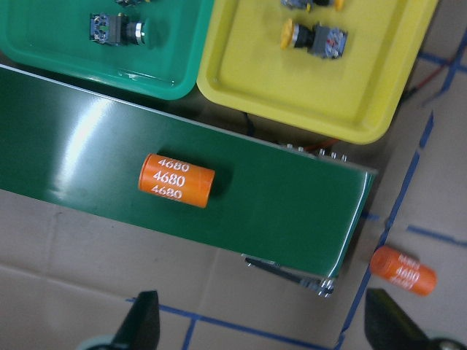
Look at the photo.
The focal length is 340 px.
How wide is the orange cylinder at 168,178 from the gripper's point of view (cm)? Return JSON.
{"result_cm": 4.6}
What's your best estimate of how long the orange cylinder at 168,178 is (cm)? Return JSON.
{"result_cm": 8.3}
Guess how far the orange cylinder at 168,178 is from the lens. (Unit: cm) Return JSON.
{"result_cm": 38.9}
